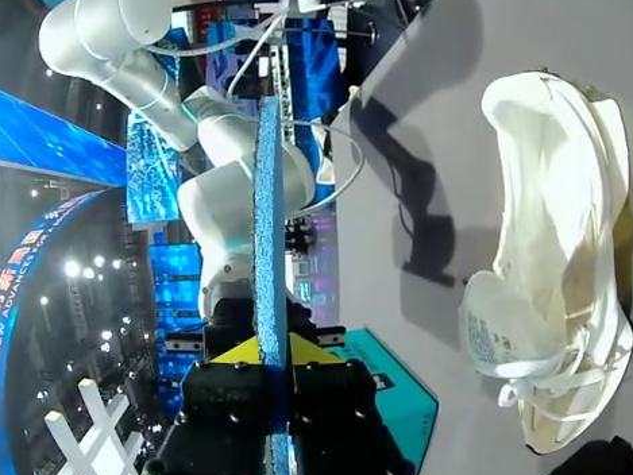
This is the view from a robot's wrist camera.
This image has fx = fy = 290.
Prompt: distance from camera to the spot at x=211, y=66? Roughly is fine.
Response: Approximately 2.0 meters.

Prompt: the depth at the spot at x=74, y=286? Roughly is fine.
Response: Approximately 3.9 meters.

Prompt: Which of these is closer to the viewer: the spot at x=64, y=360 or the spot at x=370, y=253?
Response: The spot at x=370, y=253.

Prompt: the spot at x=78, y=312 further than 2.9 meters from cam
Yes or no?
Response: Yes.

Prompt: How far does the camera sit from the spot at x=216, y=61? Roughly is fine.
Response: Approximately 2.0 meters.

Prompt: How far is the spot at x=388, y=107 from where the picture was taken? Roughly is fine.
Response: Approximately 0.5 meters.

